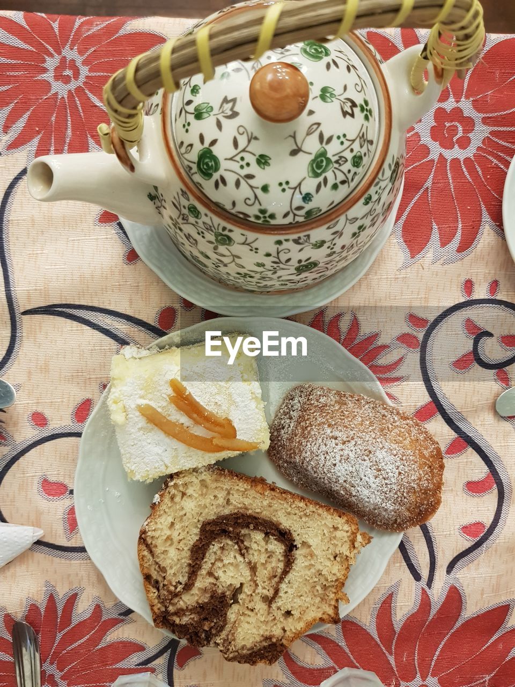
Tell me which of the teapot lid and the marble cake slice sits nearer to the lens.

teapot lid

Not the pixel distance, the real one: how far is the white ceramic object at column 132, row 498 from the marble cake slice at column 243, row 562 (mm)?

78

So how far away from us is the white ceramic object at column 132, row 498 in this picture (mm)?

500

Find the distance between the spot at pixel column 422, row 504 and the camera. Measure in mm.

486

